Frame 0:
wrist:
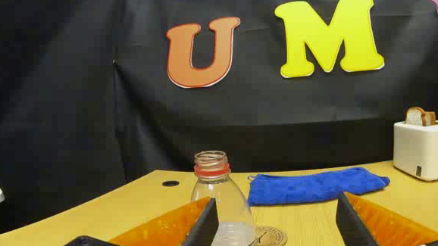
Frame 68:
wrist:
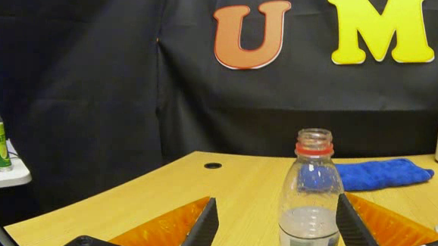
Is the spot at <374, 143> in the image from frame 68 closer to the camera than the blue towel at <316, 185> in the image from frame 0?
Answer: No
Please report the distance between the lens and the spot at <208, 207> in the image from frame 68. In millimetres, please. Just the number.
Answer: 139
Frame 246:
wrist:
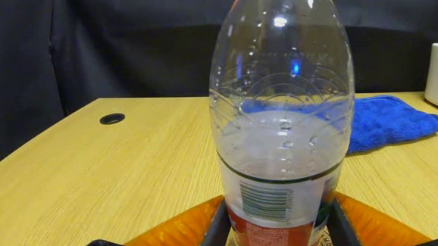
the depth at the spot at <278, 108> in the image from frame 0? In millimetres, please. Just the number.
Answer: 725
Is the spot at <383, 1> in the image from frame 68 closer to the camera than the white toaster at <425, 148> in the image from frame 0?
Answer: No
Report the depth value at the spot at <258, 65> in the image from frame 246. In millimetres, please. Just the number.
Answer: 77
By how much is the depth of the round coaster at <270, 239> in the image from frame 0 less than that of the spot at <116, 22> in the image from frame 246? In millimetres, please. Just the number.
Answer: 163
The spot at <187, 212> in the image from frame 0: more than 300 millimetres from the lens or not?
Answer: No
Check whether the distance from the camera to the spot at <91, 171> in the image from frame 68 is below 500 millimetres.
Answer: No
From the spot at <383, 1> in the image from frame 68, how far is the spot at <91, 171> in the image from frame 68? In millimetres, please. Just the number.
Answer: 1170
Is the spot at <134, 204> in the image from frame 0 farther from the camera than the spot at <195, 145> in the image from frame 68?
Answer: No
